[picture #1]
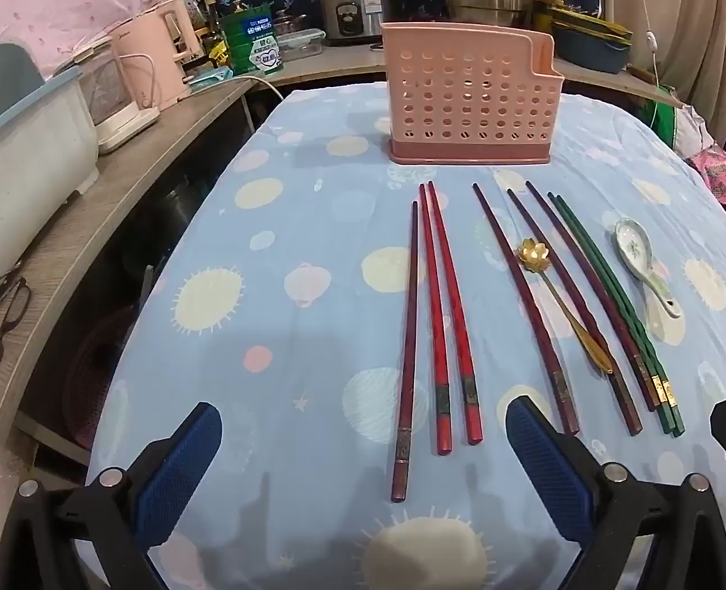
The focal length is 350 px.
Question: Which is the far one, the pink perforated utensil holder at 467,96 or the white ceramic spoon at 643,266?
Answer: the pink perforated utensil holder

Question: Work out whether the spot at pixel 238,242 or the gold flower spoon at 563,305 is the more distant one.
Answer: the spot at pixel 238,242

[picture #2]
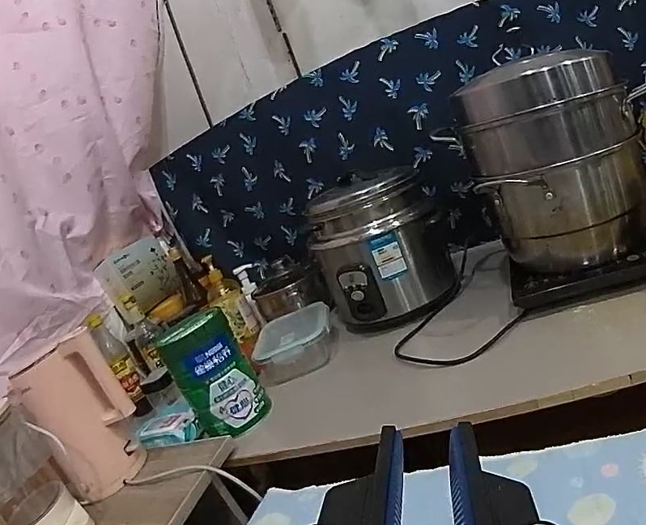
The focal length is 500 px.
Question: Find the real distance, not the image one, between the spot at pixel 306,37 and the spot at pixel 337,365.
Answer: approximately 0.804 meters

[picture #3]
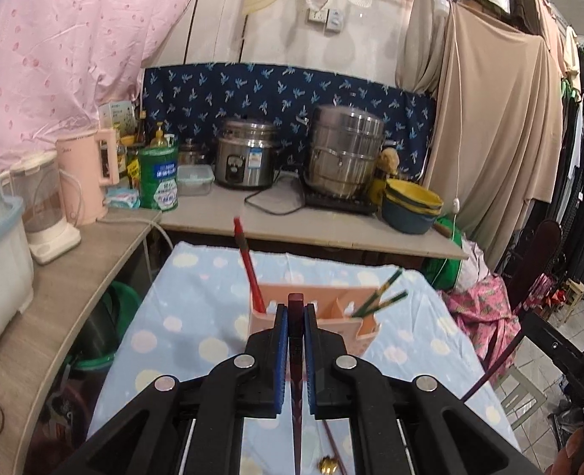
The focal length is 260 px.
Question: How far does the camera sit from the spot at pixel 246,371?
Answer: approximately 0.070 meters

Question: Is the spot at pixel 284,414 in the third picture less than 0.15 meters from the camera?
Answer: nope

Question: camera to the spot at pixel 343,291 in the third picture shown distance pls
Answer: approximately 0.359 meters

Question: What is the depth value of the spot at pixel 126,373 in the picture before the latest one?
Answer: approximately 1.038 meters

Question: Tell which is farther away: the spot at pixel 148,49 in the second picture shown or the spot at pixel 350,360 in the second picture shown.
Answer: the spot at pixel 148,49 in the second picture shown

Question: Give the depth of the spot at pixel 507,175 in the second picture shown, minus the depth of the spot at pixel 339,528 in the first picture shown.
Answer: 0.541 meters

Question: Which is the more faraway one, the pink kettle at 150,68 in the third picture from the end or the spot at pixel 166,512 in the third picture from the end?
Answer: the pink kettle at 150,68 in the third picture from the end

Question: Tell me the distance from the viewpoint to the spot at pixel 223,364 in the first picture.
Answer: approximately 0.216 meters

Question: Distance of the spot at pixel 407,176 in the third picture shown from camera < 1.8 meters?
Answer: yep

